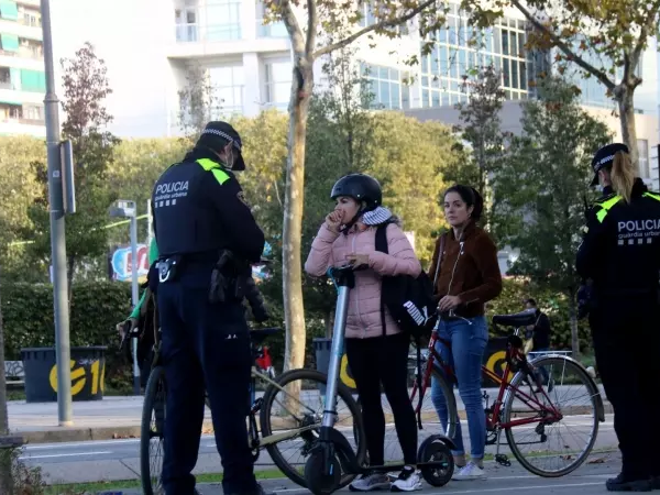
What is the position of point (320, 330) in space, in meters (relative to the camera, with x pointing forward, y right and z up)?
(36.01, -0.23, -2.09)

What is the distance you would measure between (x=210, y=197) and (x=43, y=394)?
65.1ft

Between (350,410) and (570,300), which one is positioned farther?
(570,300)

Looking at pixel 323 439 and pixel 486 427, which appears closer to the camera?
pixel 323 439

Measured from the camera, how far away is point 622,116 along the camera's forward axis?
20.9 m

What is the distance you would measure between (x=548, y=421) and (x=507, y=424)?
322mm

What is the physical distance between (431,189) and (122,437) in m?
44.3

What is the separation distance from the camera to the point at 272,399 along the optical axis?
27.8ft

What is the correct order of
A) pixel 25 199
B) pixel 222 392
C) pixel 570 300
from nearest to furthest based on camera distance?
pixel 222 392
pixel 570 300
pixel 25 199

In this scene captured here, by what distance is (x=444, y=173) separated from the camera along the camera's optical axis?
33.8 metres

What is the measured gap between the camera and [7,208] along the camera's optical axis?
5299 centimetres

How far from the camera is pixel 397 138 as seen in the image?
60.7 m

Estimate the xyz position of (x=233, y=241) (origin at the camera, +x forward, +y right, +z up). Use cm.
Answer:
(743, -50, 3)

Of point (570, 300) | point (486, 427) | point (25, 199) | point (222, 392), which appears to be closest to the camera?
point (222, 392)

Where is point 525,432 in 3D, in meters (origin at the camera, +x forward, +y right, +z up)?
(9.58, 1.31, -1.24)

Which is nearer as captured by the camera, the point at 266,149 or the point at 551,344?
the point at 551,344

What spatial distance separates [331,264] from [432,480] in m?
1.45

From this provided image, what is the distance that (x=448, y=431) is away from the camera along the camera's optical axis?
371 inches

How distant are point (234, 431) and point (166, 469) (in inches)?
16.6

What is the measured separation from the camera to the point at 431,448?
28.3 ft

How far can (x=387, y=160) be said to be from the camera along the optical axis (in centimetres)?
6087

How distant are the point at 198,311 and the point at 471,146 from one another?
2894cm

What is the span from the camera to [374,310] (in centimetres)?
836
